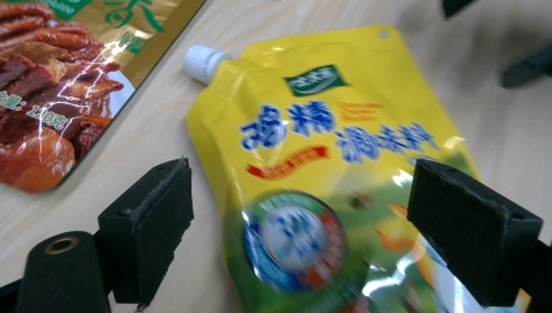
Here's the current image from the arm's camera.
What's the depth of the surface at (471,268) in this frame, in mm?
70 mm
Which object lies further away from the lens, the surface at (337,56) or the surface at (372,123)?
the surface at (337,56)
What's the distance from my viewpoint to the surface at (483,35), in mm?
224 mm
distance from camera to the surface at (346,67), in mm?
170 mm
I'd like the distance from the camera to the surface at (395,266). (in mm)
110 mm
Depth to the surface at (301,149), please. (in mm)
132 mm
